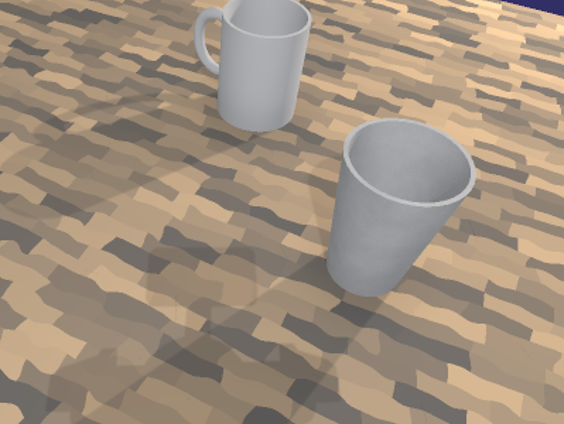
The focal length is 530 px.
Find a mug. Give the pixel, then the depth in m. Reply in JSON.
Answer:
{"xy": [256, 60], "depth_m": 0.444}

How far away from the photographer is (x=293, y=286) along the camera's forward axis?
0.384 m

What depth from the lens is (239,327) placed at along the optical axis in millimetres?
354

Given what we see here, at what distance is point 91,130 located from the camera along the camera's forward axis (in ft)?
1.536

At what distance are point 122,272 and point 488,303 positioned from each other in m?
0.263

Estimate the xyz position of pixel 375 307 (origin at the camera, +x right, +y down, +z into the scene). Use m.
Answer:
(0.064, 0.067, 0.382)

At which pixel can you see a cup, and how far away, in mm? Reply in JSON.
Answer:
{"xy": [382, 221], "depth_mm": 319}

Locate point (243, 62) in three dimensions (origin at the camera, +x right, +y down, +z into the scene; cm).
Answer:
(-3.3, -12.3, 44.9)

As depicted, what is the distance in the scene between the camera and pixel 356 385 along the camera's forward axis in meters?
0.339

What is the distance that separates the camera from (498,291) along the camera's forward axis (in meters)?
0.407

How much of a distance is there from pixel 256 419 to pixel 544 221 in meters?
0.297

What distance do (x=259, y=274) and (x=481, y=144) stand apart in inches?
10.44

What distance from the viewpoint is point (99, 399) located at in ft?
1.002

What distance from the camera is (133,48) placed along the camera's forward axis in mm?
565

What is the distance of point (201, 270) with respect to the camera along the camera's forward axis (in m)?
0.381
